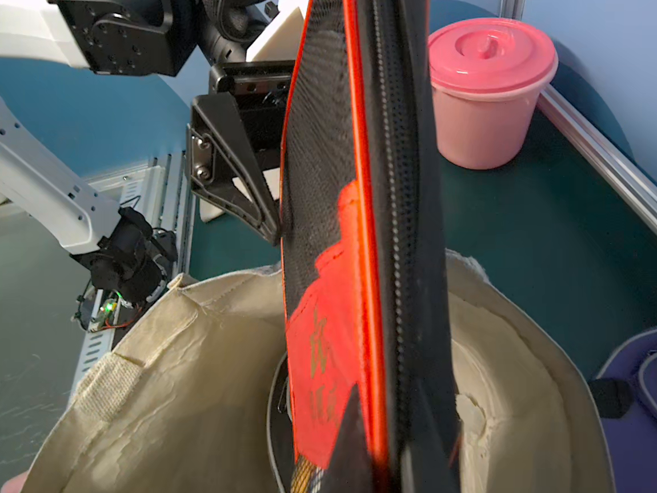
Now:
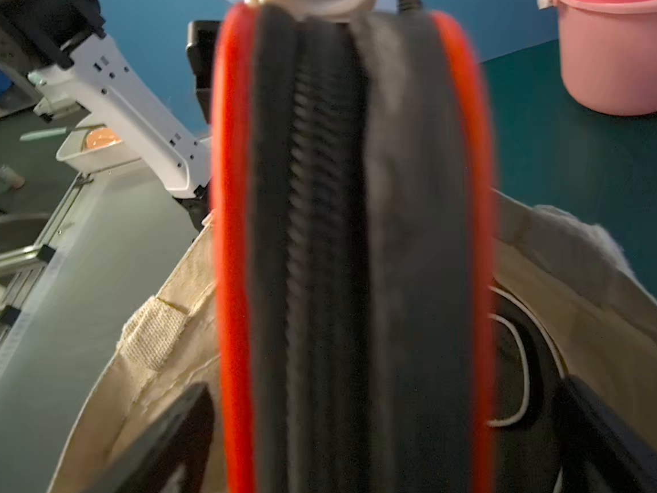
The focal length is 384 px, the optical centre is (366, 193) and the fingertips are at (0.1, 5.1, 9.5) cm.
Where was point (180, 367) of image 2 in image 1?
[130, 416]
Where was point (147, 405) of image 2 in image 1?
[94, 455]
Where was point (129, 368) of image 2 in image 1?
[81, 421]
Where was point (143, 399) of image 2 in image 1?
[90, 450]
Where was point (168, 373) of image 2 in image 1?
[118, 423]
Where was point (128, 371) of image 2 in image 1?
[80, 424]
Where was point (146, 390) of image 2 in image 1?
[95, 441]
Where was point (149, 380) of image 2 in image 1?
[100, 431]
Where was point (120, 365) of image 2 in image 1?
[72, 419]
